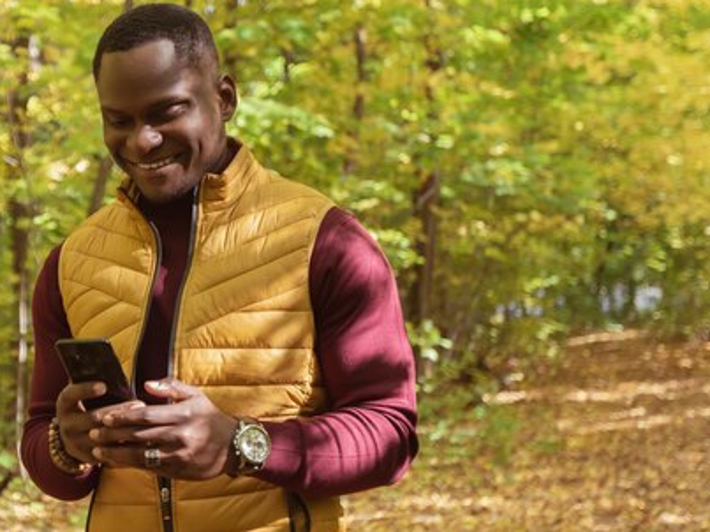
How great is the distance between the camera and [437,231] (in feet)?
51.2

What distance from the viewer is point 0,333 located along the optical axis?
41.1 ft

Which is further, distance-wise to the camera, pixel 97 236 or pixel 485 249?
pixel 485 249

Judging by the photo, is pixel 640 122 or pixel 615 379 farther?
pixel 615 379

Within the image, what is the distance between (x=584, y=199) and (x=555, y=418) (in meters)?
3.29

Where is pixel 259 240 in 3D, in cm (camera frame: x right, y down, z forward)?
(-17, -5, 189)

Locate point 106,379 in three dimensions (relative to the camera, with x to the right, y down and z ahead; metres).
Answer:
(-0.40, 0.18, 1.65)

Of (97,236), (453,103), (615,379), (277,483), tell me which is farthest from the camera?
(615,379)

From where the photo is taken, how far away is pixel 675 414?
48.3ft

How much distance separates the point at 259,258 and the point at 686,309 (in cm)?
2571

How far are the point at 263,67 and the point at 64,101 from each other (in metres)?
2.58

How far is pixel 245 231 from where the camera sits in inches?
75.3

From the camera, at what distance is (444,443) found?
1362cm

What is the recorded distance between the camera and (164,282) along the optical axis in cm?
195

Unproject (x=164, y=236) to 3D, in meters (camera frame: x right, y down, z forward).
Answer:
(-0.37, -0.06, 2.01)

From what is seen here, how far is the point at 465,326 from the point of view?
17513mm

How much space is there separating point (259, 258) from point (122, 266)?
297mm

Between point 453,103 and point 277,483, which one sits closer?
point 277,483

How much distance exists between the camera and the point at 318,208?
1.91 meters

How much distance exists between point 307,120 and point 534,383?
11.3 metres

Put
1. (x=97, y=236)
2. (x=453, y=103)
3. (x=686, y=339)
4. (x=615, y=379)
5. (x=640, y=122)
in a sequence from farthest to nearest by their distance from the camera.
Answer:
1. (x=686, y=339)
2. (x=615, y=379)
3. (x=640, y=122)
4. (x=453, y=103)
5. (x=97, y=236)

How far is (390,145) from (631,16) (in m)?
3.28

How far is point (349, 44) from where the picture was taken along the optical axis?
13698 mm
